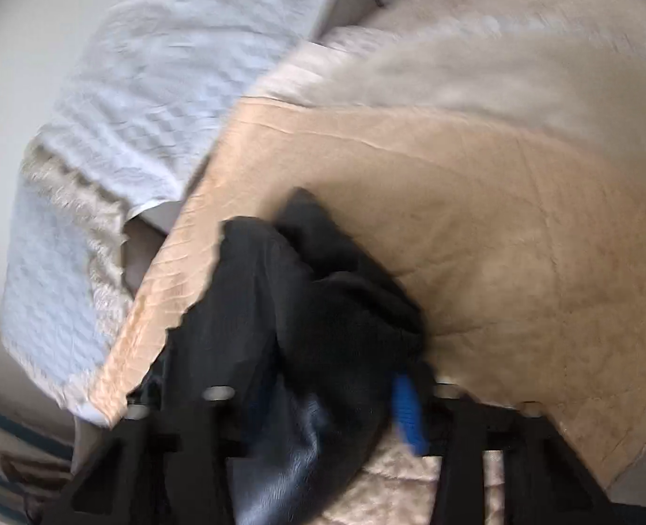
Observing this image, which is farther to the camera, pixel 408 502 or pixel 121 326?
pixel 121 326

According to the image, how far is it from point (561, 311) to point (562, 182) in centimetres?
7.6

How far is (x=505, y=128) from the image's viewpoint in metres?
0.150

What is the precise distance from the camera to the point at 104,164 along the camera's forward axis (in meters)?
0.431

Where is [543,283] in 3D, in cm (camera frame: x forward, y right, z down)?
(11.6, 11.2, 1.1)

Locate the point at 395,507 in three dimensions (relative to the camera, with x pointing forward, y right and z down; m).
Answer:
(0.105, 0.036, 0.125)

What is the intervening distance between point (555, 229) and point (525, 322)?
2.15 inches

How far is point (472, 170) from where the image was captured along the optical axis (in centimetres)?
15.7

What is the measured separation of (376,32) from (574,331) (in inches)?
15.56

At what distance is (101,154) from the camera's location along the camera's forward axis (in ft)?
1.386

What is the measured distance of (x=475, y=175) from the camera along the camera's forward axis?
0.506ft

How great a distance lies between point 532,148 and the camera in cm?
13.6

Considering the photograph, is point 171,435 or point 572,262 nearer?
point 171,435

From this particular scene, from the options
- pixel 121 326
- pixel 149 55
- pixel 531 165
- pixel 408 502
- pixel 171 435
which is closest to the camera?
pixel 171 435

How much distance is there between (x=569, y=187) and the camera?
0.117 meters

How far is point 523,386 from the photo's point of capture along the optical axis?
10.3cm

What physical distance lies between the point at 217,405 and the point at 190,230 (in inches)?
19.29

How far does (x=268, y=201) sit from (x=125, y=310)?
47.3cm

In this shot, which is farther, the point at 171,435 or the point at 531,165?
the point at 531,165

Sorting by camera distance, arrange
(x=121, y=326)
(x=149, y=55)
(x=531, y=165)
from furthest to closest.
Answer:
1. (x=121, y=326)
2. (x=149, y=55)
3. (x=531, y=165)

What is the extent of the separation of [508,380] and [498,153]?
133mm

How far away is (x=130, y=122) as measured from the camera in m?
0.415

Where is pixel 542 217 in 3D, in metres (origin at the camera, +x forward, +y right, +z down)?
(0.125, 0.121, -0.025)
